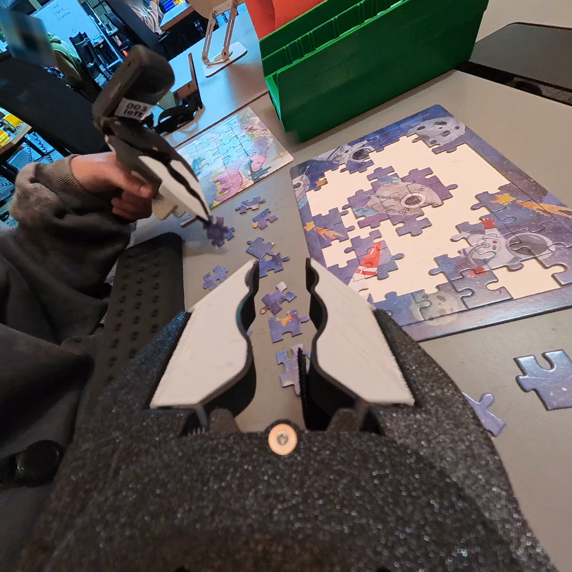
In camera coordinates, pixel 487,328 has a depth of 18 cm.
The range from the camera to pixel 317,136 is 39 cm.
Pixel 486,222 has a depth from the camera of 22 cm.
Pixel 85,80 is at a depth of 295 cm.
